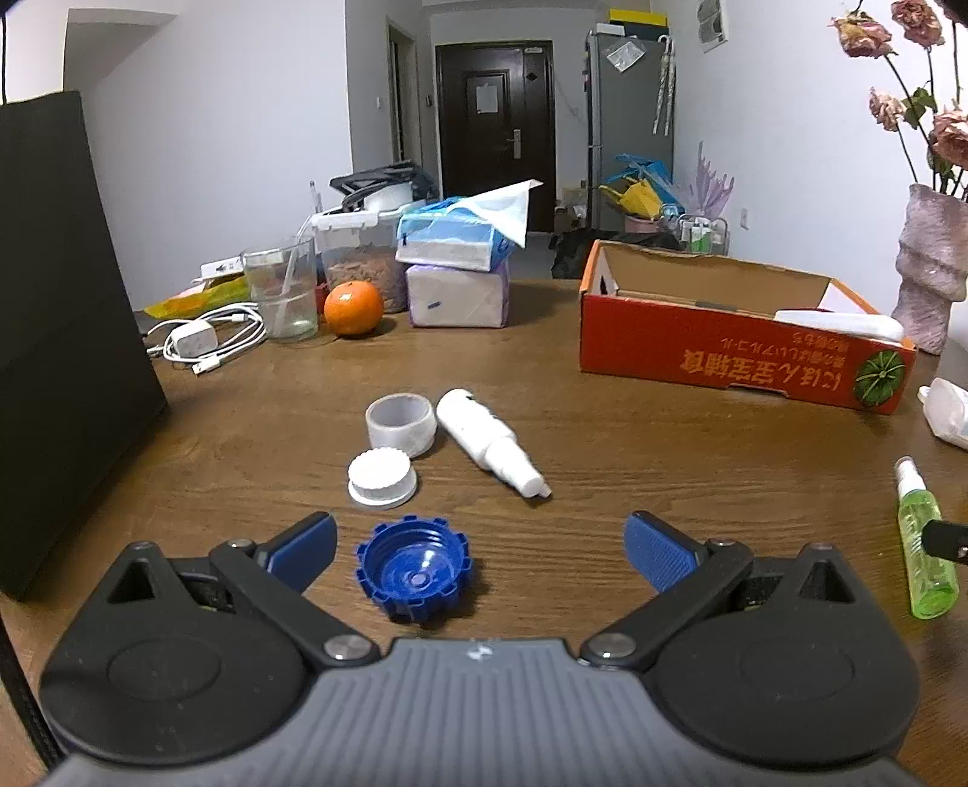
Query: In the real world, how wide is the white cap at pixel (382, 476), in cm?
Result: 4.1cm
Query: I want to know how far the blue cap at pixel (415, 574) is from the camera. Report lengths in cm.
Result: 20.6cm
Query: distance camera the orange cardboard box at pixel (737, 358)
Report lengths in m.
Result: 0.331m
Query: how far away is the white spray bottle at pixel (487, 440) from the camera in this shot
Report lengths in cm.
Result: 26.9cm
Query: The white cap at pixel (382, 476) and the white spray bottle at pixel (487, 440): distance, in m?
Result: 0.065m
